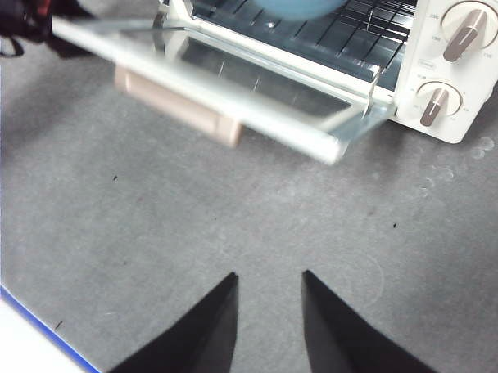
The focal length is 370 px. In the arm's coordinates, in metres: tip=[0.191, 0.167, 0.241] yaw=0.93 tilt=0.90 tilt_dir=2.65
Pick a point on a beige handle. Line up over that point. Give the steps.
Beige handle: at (217, 126)
Spot straight below the gripper: (313, 356)
Offset right in the image ≈ -0.055 m
Offset up in the image ≈ 0.145 m
Image right, in the arm's axes = (cos(yaw), sin(yaw)) = (cos(0.93), sin(0.93)) = (0.598, 0.802)
Image up, in the arm's axes = (-sin(yaw), cos(yaw)) = (-0.802, 0.598)
Move = offset right × image right + offset up × image up = -0.055 × (0.598, 0.802) + 0.145 × (-0.802, 0.598) = (-0.149, 0.043) m
Target = tip + move = (0.191, 0.167) + (-0.149, 0.043) = (0.042, 0.210) m
Length of the move = √((-0.149)² + 0.043²) = 0.155 m
Lined up already (within 0.02 m)? 0.155 ≥ 0.02, so no
